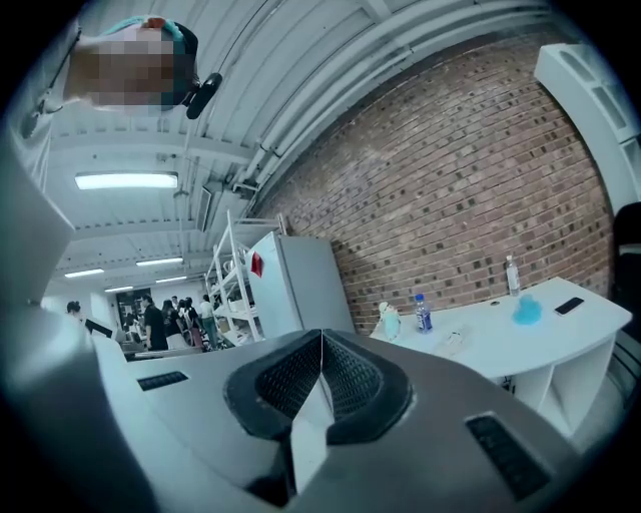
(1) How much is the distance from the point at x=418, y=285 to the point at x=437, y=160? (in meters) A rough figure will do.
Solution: Roughly 0.81 m in a straight line.
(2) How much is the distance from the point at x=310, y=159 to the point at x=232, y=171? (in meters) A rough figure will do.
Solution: Roughly 1.22 m in a straight line.
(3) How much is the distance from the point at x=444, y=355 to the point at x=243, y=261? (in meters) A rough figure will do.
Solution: Roughly 1.50 m in a straight line.
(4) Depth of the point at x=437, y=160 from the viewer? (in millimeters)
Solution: It's about 722 mm away.
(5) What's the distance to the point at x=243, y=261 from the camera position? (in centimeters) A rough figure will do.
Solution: About 132 cm from the camera.
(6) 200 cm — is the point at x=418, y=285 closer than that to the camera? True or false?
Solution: True.
